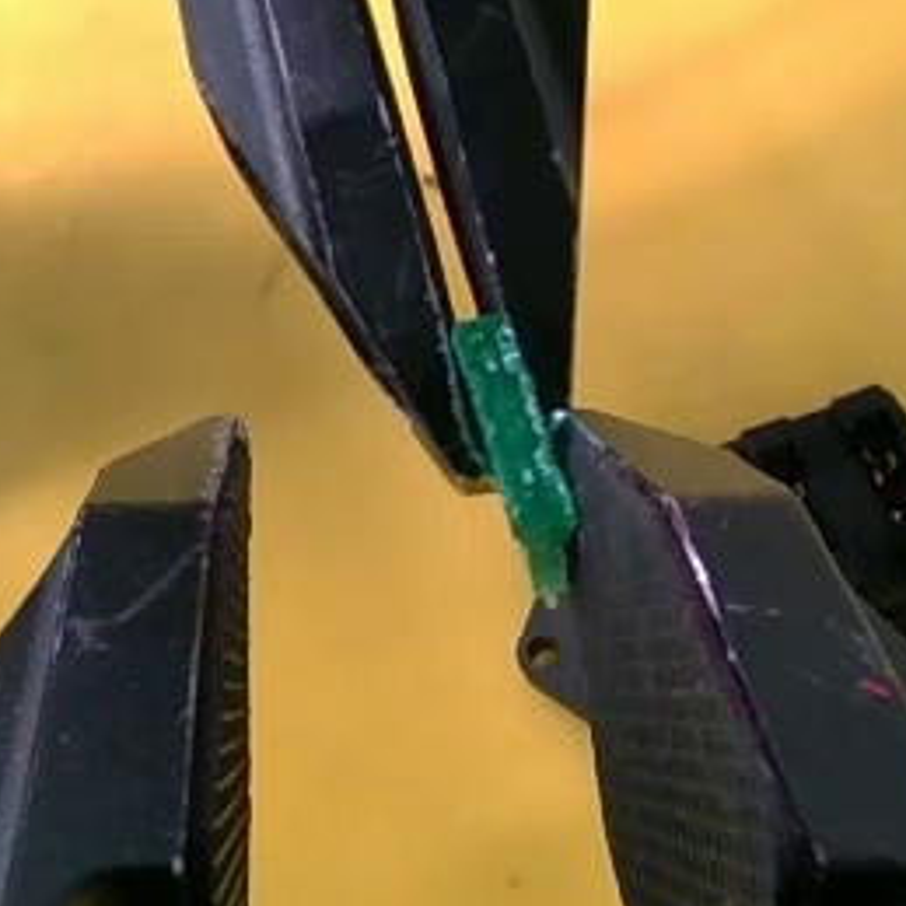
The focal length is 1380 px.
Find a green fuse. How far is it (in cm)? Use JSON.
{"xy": [515, 435], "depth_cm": 10.2}
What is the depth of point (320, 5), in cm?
12.3
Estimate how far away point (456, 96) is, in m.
0.119
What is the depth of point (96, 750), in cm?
6.3
